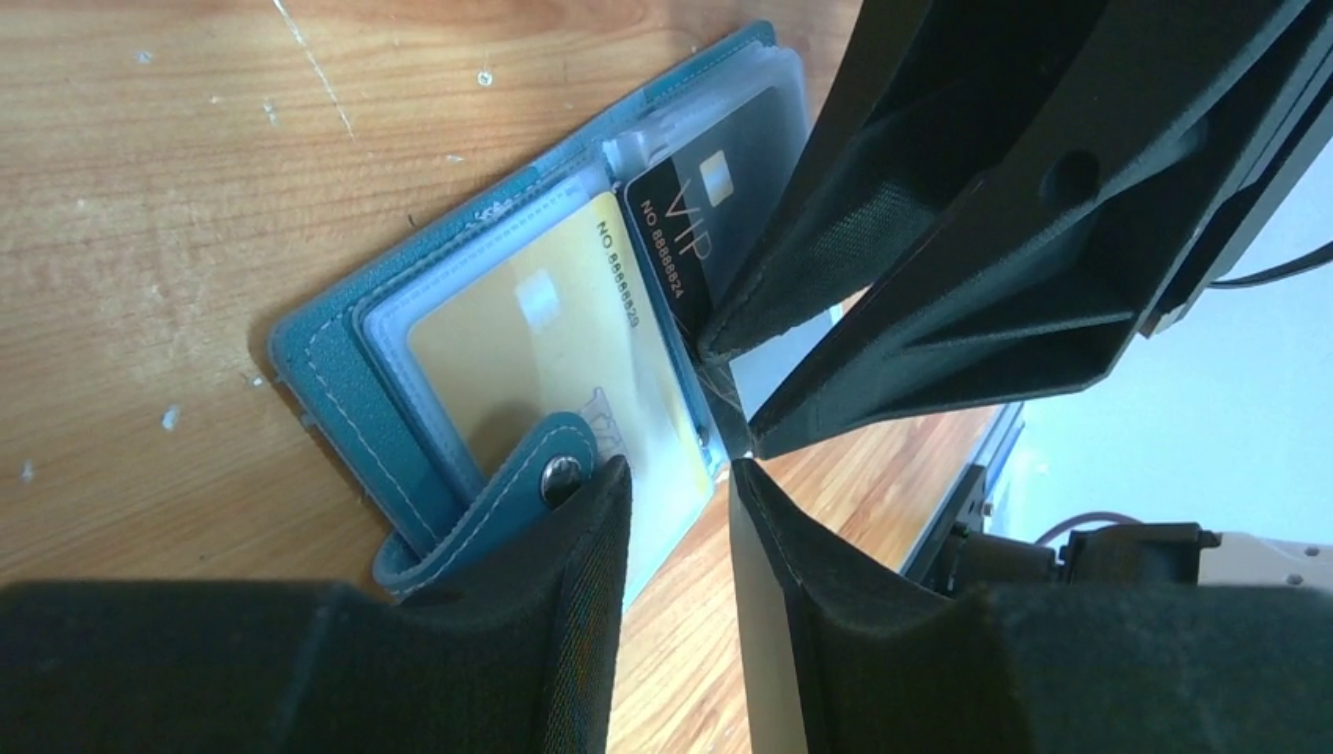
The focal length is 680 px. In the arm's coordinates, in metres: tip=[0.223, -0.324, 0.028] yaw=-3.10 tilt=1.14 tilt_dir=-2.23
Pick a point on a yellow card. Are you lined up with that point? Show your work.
Yellow card: pixel (519, 330)
Where the gripper would land if lowered vertically: (635, 461)
Gap right in the picture ≈ -0.035 m
Gap up in the picture ≈ 0.030 m
Picture right, in the arm's axes = (cos(yaw), sin(yaw)) = (cos(-3.10), sin(-3.10)) = (-0.999, -0.042)
Picture up, in the arm's axes = (-sin(yaw), cos(yaw)) = (0.042, -0.999)
Move = gap right * picture right + gap up * picture up = -0.035 * (-0.999, -0.042) + 0.030 * (0.042, -0.999) = (0.036, -0.029) m
New position = tip + move = (0.223, -0.324) + (0.036, -0.029) = (0.259, -0.353) m
Length of the move = sqrt(0.036^2 + (-0.029)^2) = 0.046 m
Lined up (within 0.02 m)? 0.046 >= 0.02, so no
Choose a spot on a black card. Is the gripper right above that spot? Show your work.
Black card: pixel (709, 204)
Where the gripper would land if lowered vertically: (635, 461)
Gap right in the picture ≈ 0.016 m
Gap up in the picture ≈ 0.059 m
Picture right, in the arm's axes = (cos(yaw), sin(yaw)) = (cos(-3.10), sin(-3.10)) = (-0.999, -0.042)
Picture up, in the arm's axes = (-sin(yaw), cos(yaw)) = (0.042, -0.999)
Move = gap right * picture right + gap up * picture up = 0.016 * (-0.999, -0.042) + 0.059 * (0.042, -0.999) = (-0.014, -0.060) m
New position = tip + move = (0.223, -0.324) + (-0.014, -0.060) = (0.209, -0.384) m
Length of the move = sqrt((-0.014)^2 + (-0.060)^2) = 0.062 m
Lined up (within 0.02 m)? 0.062 >= 0.02, so no
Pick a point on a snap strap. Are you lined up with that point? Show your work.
Snap strap: pixel (528, 489)
Where the gripper would land if lowered vertically: (635, 461)
Gap right in the picture ≈ -0.039 m
Gap up in the picture ≈ 0.003 m
Picture right, in the arm's axes = (cos(yaw), sin(yaw)) = (cos(-3.10), sin(-3.10)) = (-0.999, -0.042)
Picture up, in the arm's axes = (-sin(yaw), cos(yaw)) = (0.042, -0.999)
Move = gap right * picture right + gap up * picture up = -0.039 * (-0.999, -0.042) + 0.003 * (0.042, -0.999) = (0.039, -0.001) m
New position = tip + move = (0.223, -0.324) + (0.039, -0.001) = (0.262, -0.325) m
Length of the move = sqrt(0.039^2 + (-0.001)^2) = 0.039 m
Lined up (within 0.02 m)? 0.039 >= 0.02, so no
